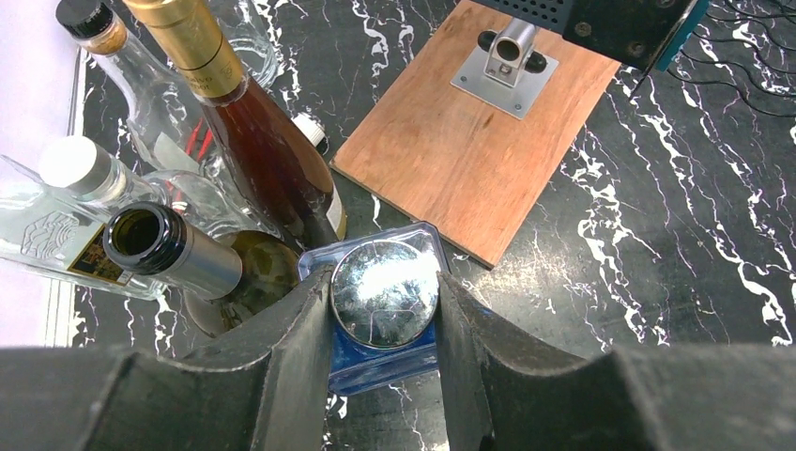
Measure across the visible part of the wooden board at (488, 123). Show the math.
Real size ≈ 21.9 cm
Opposite edges: (403, 70), (556, 166)
Size in the image = √((556 − 403)² + (166 − 70)²) = 181 px
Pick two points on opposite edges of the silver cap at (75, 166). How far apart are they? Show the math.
Real size ≈ 3.1 cm
Opposite edges: (66, 189), (86, 138)
Size in the image = √((86 − 66)² + (189 − 138)²) = 55 px
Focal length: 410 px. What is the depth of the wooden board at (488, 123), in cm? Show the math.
Depth = focal length × real size / size in the image = 410 × 21.9 / 181 = 49.6 cm
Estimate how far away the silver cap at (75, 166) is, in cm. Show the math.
Depth = focal length × real size / size in the image = 410 × 3.1 / 55 = 23.1 cm
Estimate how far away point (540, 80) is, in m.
0.49
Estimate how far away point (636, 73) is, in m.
0.51
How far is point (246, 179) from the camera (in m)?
0.28
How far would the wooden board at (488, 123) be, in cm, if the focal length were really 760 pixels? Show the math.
Depth = focal length × real size / size in the image = 760 × 21.9 / 181 = 92.0 cm
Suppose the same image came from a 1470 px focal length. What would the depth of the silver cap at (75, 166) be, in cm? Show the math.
Depth = focal length × real size / size in the image = 1470 × 3.1 / 55 = 82.9 cm
